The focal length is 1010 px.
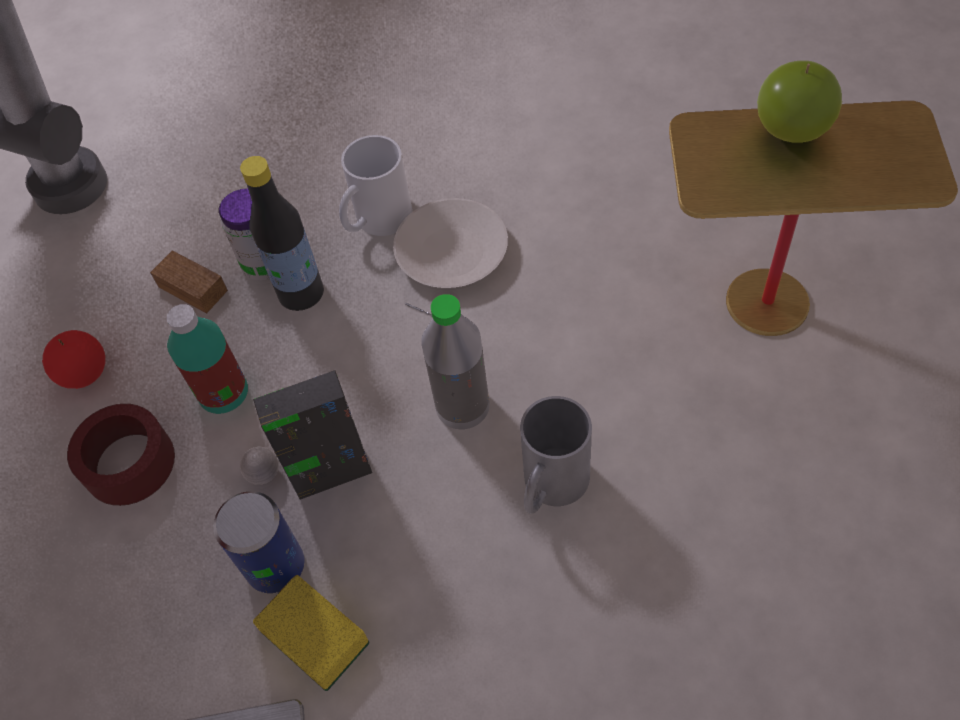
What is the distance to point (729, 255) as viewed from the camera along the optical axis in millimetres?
1279

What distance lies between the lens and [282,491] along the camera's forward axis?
1.15 m

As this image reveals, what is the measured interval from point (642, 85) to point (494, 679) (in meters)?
0.87

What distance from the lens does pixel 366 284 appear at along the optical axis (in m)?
1.30

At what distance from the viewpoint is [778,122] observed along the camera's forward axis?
3.256 ft

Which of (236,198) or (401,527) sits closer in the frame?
(401,527)

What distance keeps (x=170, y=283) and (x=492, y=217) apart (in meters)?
0.42

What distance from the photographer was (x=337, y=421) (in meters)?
1.04

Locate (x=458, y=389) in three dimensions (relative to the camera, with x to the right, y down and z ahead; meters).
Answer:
(-0.023, 0.032, 1.097)

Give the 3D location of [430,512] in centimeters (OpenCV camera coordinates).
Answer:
(-5.5, 16.9, 111.9)

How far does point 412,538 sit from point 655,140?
2.156ft

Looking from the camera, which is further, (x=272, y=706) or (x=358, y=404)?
(x=358, y=404)

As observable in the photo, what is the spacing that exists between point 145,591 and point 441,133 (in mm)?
732

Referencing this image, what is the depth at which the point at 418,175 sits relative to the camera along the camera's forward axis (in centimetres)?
139.3

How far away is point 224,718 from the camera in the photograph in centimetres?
100.3

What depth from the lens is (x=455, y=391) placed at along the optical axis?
110.1 centimetres

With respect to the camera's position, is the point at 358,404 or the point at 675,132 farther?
the point at 358,404

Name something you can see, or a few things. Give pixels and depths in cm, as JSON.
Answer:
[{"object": "mug", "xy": [555, 437], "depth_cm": 112.5}, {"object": "can", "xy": [258, 541], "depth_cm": 98.3}]
